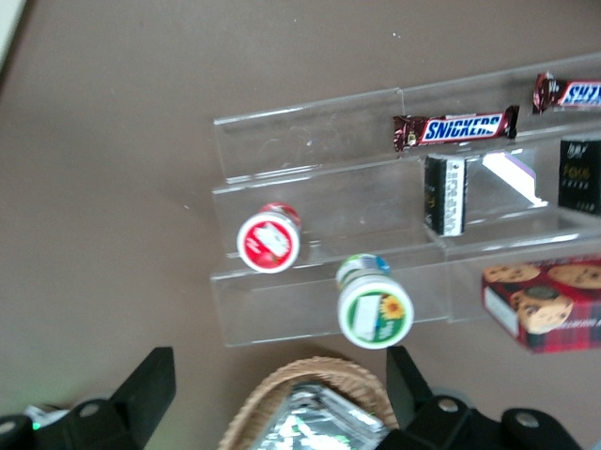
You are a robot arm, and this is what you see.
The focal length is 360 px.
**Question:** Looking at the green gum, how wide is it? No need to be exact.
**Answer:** About 0.05 meters

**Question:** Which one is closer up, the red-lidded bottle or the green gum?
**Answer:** The green gum

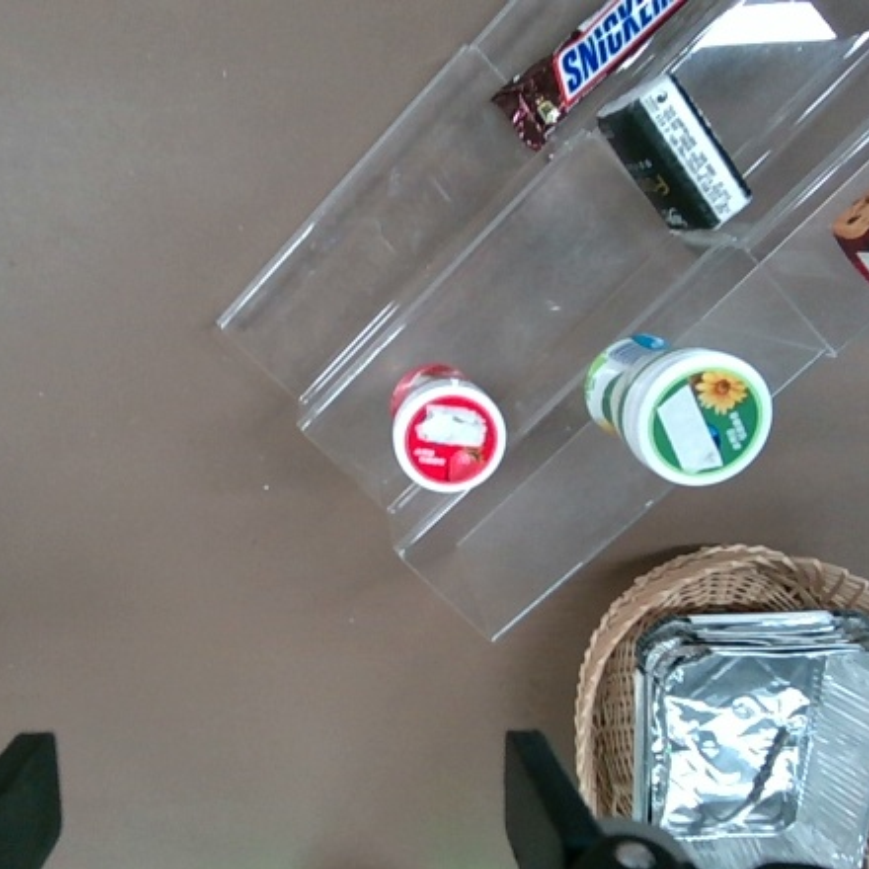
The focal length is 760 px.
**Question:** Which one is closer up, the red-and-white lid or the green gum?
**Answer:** The green gum

